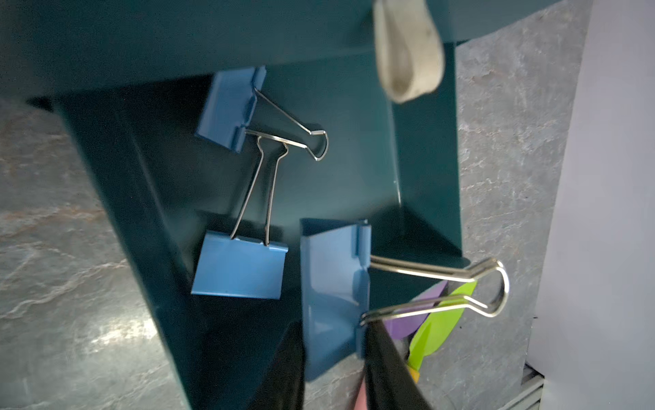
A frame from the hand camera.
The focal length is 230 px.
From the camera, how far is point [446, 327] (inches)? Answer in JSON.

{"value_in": 10.4}

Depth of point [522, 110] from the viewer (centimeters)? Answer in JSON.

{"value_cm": 29.2}

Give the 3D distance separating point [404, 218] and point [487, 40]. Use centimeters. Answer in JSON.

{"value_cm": 20.4}

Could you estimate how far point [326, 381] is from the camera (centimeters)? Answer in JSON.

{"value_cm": 20.7}

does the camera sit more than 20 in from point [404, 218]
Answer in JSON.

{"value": false}

